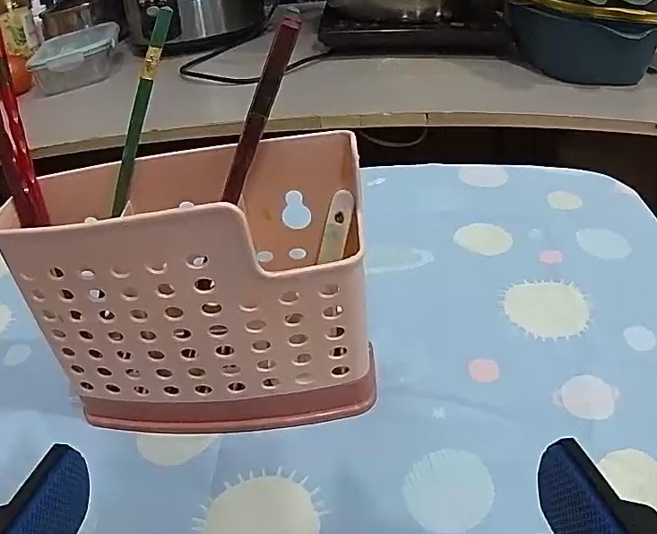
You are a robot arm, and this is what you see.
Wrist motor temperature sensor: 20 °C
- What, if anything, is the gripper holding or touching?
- The gripper does not appear to be holding or touching anything.
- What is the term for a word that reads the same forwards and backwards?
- A palindrome
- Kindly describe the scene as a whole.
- A pink holder with rows of holes stands on a light blue covering decorated with planet-like and sun-like shapes, and it contains red, green, dark brownish-red and pale sticks or handles. Behind it is a kitchen counter bearing a clear container, cookware and a black cord. Two dark gripper tips with blue textured pads are visible at the lower corners.
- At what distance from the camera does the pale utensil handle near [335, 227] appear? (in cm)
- 29 cm
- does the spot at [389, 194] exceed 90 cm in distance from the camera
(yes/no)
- No
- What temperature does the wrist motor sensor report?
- 20 °C
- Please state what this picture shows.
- The picture shows a pink perforated utensil holder containing several stick-like items, standing on a blue patterned surface with a kitchen counter behind it.
